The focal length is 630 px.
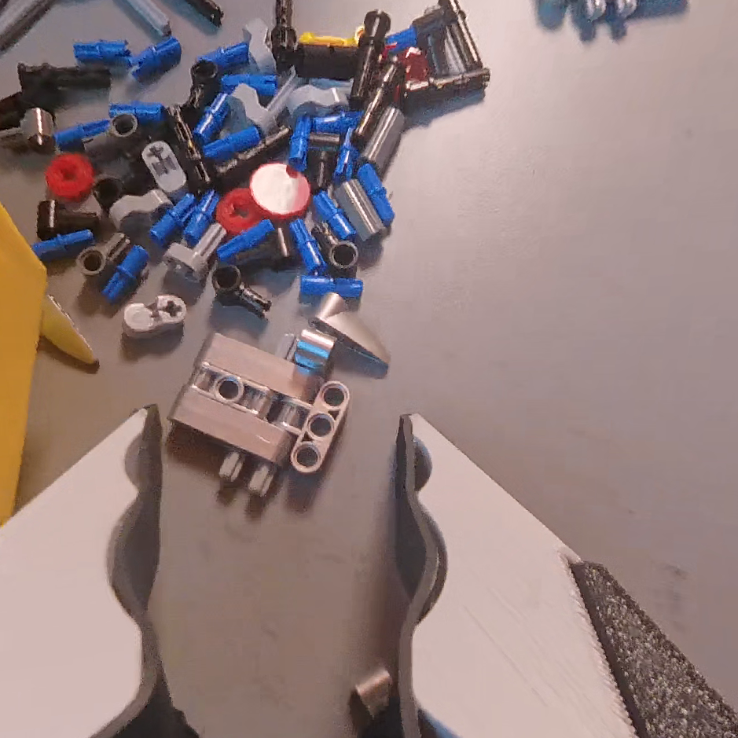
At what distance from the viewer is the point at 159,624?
136 mm

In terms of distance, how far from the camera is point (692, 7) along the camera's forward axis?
0.210 m

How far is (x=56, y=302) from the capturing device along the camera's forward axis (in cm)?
15.8

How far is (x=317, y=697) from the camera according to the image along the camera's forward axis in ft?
0.435

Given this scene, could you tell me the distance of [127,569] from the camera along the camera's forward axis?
8.7 centimetres

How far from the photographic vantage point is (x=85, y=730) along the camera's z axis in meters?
0.059

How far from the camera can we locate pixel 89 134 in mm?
178

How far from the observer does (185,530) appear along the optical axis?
0.145 m

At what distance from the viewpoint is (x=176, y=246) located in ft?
0.541
